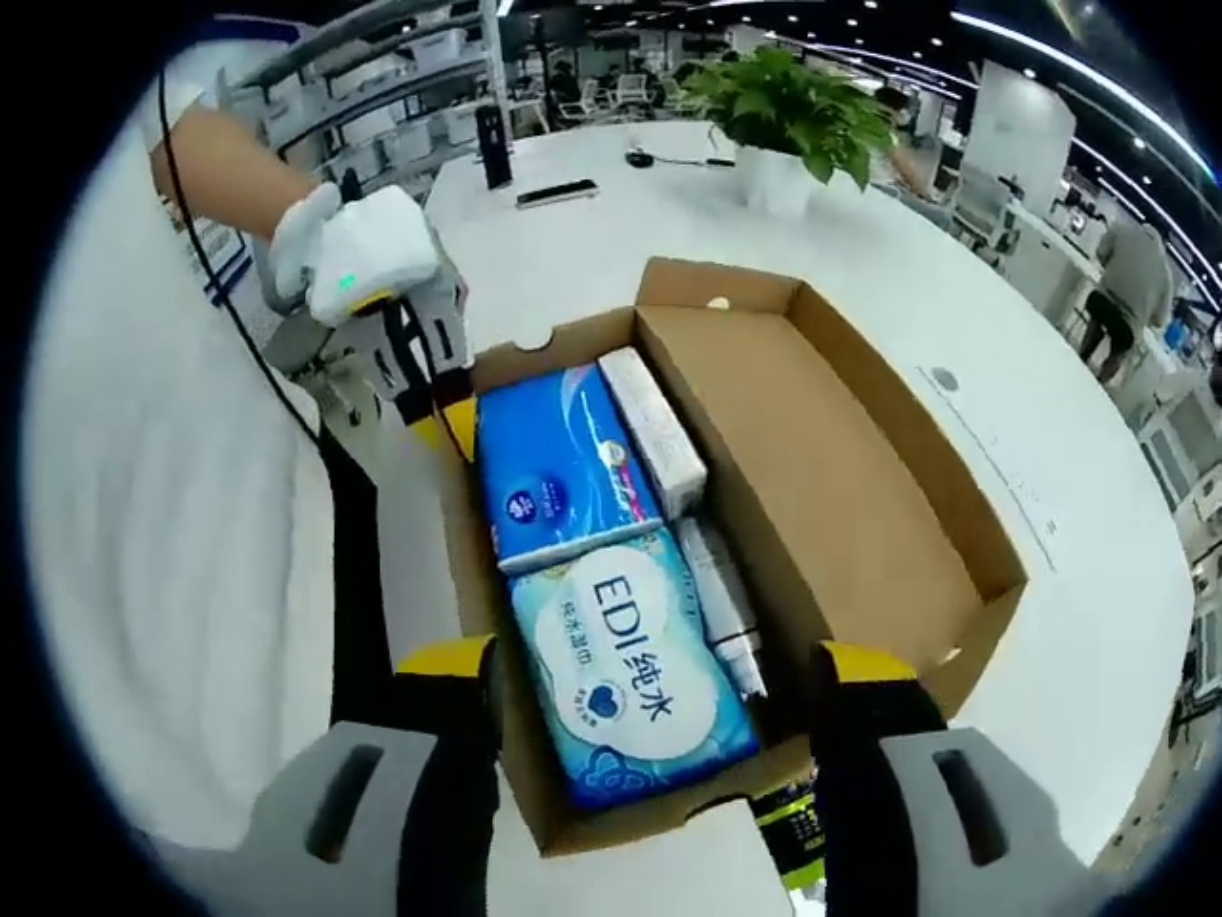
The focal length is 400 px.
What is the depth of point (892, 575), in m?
0.180
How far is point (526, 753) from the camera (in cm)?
15.1
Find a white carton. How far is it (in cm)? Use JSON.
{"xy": [676, 469], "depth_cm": 22.2}
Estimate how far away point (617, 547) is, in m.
0.202
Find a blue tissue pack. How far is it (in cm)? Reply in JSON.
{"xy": [642, 711], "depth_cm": 15.7}
